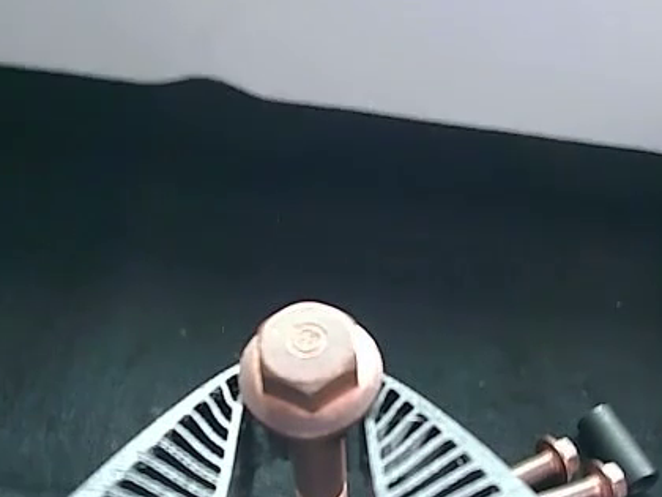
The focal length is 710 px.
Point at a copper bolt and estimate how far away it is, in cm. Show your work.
Location: (555, 461)
Opposite edges: (536, 452), (568, 480)
Size in the image = √((568 − 536)² + (480 − 452)²) = 43 px
Real size ≈ 1.8 cm
Depth = focal length × real size ÷ size in the image = 710 × 1.8 ÷ 43 = 29.7 cm
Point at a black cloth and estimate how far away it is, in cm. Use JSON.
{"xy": [89, 239], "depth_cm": 35.5}
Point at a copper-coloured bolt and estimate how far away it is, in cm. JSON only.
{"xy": [604, 485], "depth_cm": 31.2}
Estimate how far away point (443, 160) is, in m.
0.487
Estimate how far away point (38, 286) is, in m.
0.324
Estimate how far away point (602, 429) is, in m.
0.331
